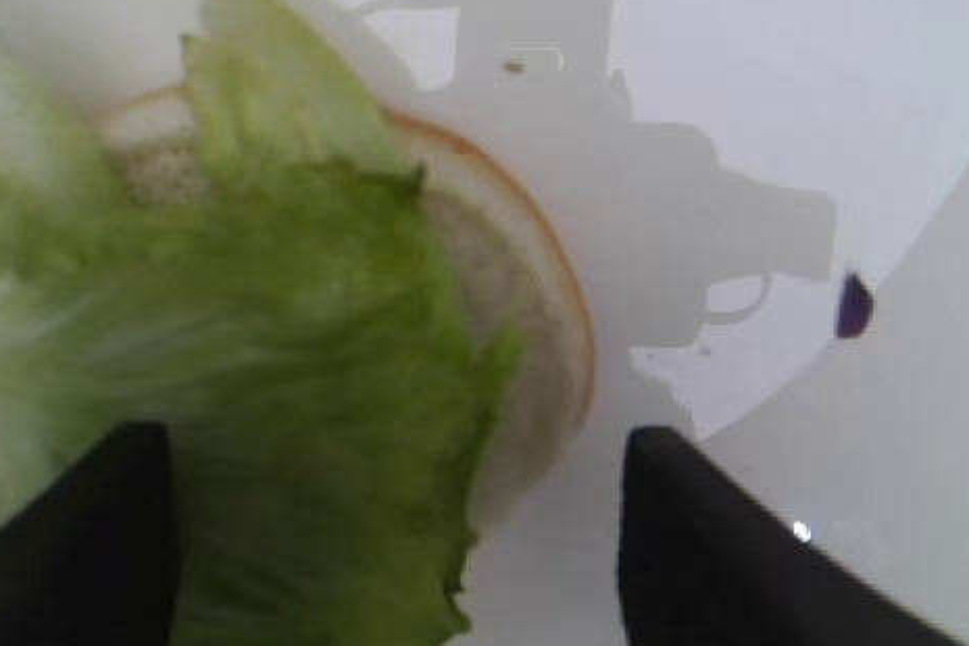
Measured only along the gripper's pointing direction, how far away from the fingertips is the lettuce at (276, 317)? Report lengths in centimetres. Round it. roughly 1 centimetre
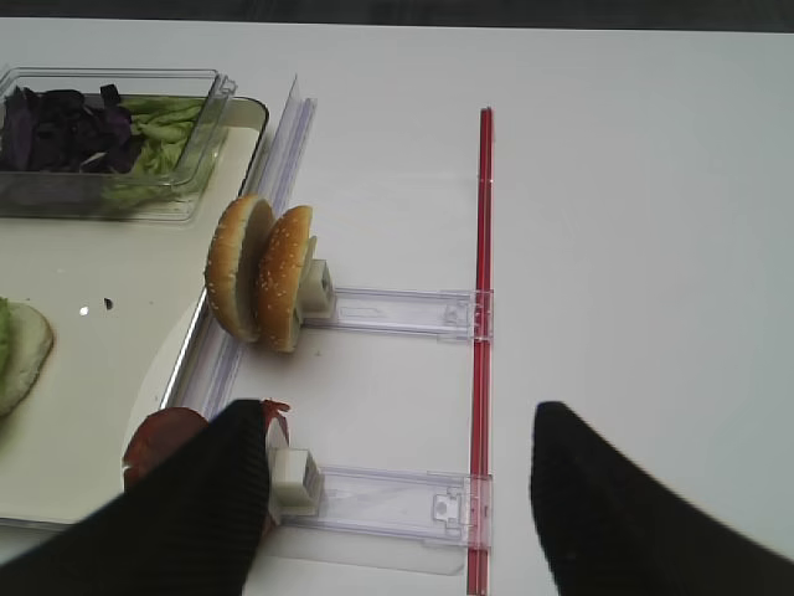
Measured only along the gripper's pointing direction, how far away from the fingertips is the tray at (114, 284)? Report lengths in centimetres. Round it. roughly 31 centimetres
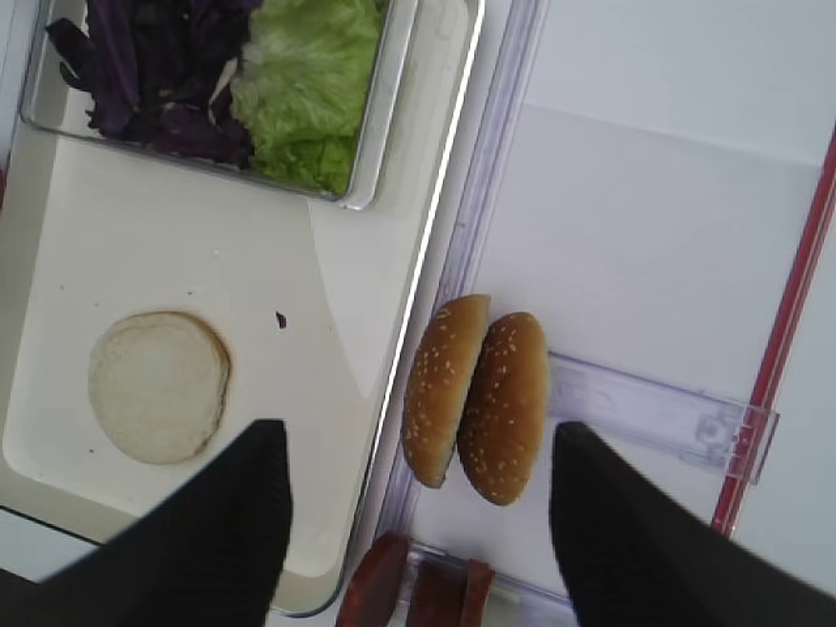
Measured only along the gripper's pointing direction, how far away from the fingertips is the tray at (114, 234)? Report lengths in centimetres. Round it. roughly 28 centimetres
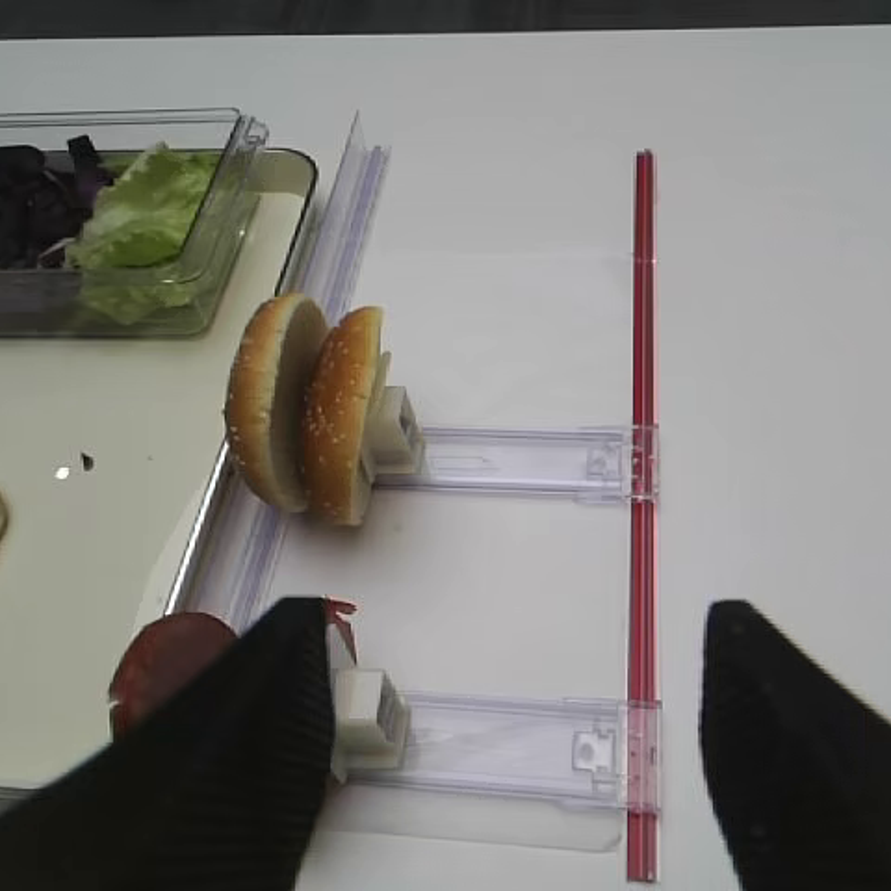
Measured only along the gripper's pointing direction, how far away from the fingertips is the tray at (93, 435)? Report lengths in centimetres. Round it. roughly 31 centimetres
